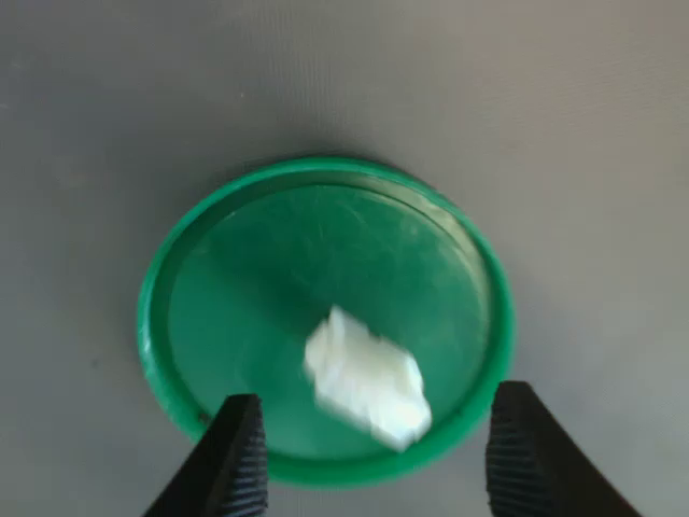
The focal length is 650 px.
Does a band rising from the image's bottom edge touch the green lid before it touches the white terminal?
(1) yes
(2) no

2

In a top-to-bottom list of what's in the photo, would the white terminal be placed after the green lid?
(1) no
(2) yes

2

